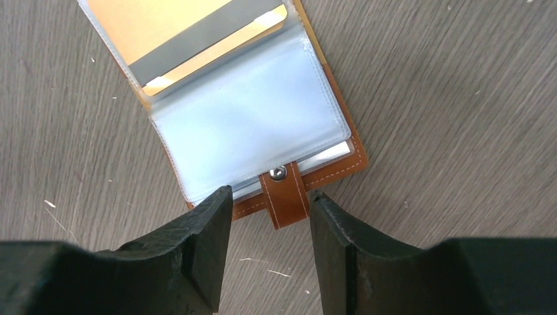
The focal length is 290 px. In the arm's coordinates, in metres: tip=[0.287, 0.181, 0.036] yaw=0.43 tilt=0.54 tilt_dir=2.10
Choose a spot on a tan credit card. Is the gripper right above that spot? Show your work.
Tan credit card: at (171, 35)
Where the gripper would land: (269, 195)
Gap right in the image ≈ -0.050 m
Gap up in the image ≈ 0.079 m
Image right, in the arm's axes = (cos(yaw), sin(yaw)) = (cos(0.43), sin(0.43)) = (0.909, 0.417)
Image up, in the arm's axes = (-sin(yaw), cos(yaw)) = (-0.417, 0.909)
Move = gap right × image right + gap up × image up = -0.050 × (0.909, 0.417) + 0.079 × (-0.417, 0.909) = (-0.078, 0.051) m
Goal = tip + move = (0.287, 0.181) + (-0.078, 0.051) = (0.209, 0.232) m
Distance to move = √((-0.078)² + 0.051²) = 0.093 m
Lined up (within 0.02 m)? 0.093 ≥ 0.02, so no
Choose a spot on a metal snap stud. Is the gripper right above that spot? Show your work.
Metal snap stud: at (277, 173)
Where the gripper would land: (269, 195)
Gap right in the image ≈ 0.004 m
Gap up in the image ≈ 0.011 m
Image right, in the arm's axes = (cos(yaw), sin(yaw)) = (cos(0.43), sin(0.43)) = (0.909, 0.417)
Image up, in the arm's axes = (-sin(yaw), cos(yaw)) = (-0.417, 0.909)
Move = gap right × image right + gap up × image up = 0.004 × (0.909, 0.417) + 0.011 × (-0.417, 0.909) = (-0.001, 0.012) m
Goal = tip + move = (0.287, 0.181) + (-0.001, 0.012) = (0.286, 0.193) m
Distance to move = √((-0.001)² + 0.012²) = 0.012 m
Lined up (within 0.02 m)? 0.012 < 0.02, so yes
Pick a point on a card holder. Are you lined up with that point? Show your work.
Card holder: at (242, 102)
Where the gripper would land: (269, 195)
Gap right in the image ≈ -0.014 m
Gap up in the image ≈ 0.046 m
Image right, in the arm's axes = (cos(yaw), sin(yaw)) = (cos(0.43), sin(0.43)) = (0.909, 0.417)
Image up, in the arm's axes = (-sin(yaw), cos(yaw)) = (-0.417, 0.909)
Move = gap right × image right + gap up × image up = -0.014 × (0.909, 0.417) + 0.046 × (-0.417, 0.909) = (-0.032, 0.036) m
Goal = tip + move = (0.287, 0.181) + (-0.032, 0.036) = (0.255, 0.217) m
Distance to move = √((-0.032)² + 0.036²) = 0.048 m
Lined up (within 0.02 m)? 0.048 ≥ 0.02, so no
